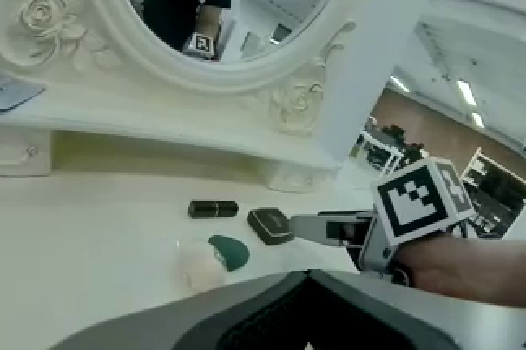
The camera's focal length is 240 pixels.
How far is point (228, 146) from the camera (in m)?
0.400
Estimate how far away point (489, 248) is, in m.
0.190
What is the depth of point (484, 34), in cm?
212.1
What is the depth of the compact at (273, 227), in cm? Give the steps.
Actual size ≈ 7.1 cm
Endpoints: (255, 209), (286, 240)
Size in pixels = √((286 − 255)² + (240 − 209)²) = 44 px
Depth = focal length × actual size / size in pixels = 240 × 7.1 / 44 = 38.7 cm
